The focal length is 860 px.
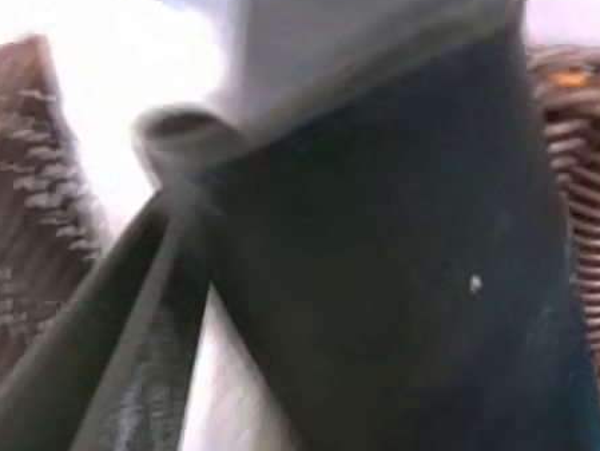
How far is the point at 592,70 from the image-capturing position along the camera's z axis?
0.187 m

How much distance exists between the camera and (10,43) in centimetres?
21.7

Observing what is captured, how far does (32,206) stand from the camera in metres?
0.197

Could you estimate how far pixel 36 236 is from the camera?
0.198 metres

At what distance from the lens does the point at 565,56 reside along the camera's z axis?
18.9cm

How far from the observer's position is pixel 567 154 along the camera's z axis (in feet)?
0.636
